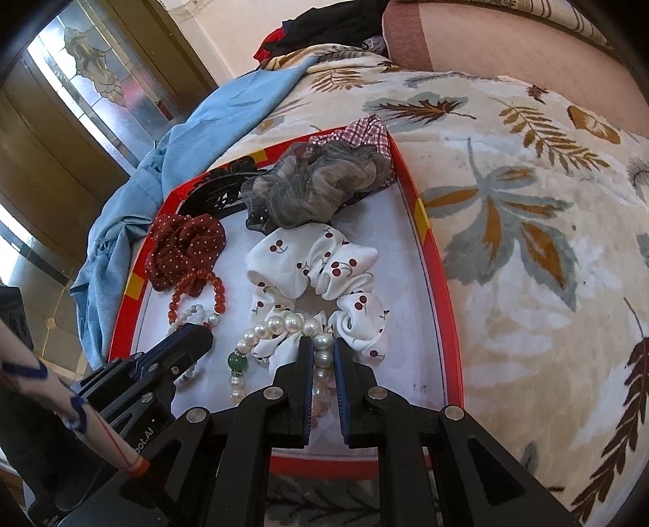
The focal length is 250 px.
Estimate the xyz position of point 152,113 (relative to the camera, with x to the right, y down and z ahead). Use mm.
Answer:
(-684, -678, 671)

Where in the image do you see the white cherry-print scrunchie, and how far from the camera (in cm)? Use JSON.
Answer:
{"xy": [316, 268], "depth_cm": 11.8}

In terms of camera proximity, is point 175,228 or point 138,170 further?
point 138,170

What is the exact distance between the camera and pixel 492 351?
0.348 feet

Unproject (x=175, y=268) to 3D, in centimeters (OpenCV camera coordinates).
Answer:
(-11.7, -0.9, 17.9)

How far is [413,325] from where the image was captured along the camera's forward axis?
4.97 inches

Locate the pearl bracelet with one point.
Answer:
[284,324]

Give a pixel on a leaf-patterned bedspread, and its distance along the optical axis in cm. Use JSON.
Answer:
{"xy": [527, 243], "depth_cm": 12.6}

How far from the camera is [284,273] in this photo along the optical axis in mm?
116

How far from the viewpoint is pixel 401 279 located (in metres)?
0.141

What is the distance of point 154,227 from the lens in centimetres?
19.8

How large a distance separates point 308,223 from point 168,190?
0.297 metres

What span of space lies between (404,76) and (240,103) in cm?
35.0

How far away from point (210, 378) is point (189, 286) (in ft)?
0.248

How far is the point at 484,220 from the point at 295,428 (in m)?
0.170

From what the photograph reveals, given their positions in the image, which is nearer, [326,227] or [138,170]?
[326,227]

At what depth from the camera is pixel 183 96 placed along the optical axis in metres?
0.745

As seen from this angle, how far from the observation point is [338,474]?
0.079m

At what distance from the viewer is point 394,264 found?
148 millimetres

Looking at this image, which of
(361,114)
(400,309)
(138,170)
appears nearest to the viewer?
(400,309)
